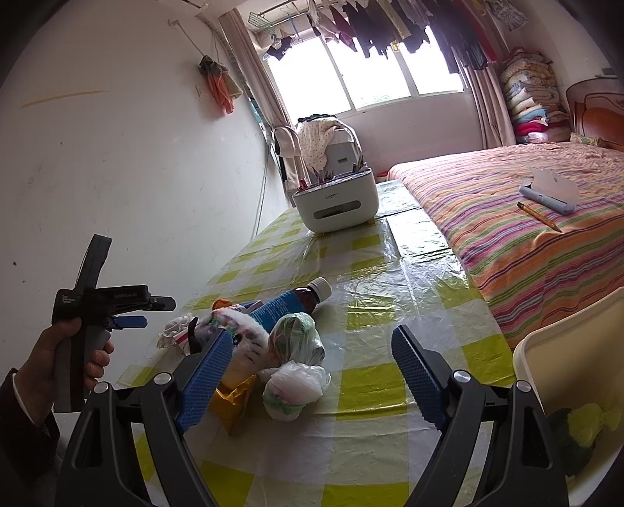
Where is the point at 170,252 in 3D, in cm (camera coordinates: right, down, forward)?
(-48.5, -4.2, 71.9)

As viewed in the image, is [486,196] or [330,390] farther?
[486,196]

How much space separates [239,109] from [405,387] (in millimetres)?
1711

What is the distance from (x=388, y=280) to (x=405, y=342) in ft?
0.753

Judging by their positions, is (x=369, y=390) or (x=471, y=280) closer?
(x=369, y=390)

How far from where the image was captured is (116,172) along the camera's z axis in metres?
0.525

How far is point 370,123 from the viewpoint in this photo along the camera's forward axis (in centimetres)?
231.6

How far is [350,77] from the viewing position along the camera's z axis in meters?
2.114

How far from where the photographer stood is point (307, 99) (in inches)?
90.59

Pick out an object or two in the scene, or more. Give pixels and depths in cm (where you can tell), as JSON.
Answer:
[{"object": "striped bed", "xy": [527, 218]}, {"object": "white bin", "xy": [566, 351]}, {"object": "bottle", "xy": [291, 304], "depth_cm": 28.4}, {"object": "yellow wrapper", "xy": [234, 398], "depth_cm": 17.2}]

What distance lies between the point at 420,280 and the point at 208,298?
423 mm

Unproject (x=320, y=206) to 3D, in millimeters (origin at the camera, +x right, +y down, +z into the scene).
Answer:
(19, -135, 544)

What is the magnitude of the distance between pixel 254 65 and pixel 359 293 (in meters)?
1.998

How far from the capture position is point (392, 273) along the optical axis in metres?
0.331

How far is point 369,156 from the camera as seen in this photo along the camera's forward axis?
2497 mm

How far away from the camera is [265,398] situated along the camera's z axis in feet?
0.525

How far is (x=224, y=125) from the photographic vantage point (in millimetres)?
1133
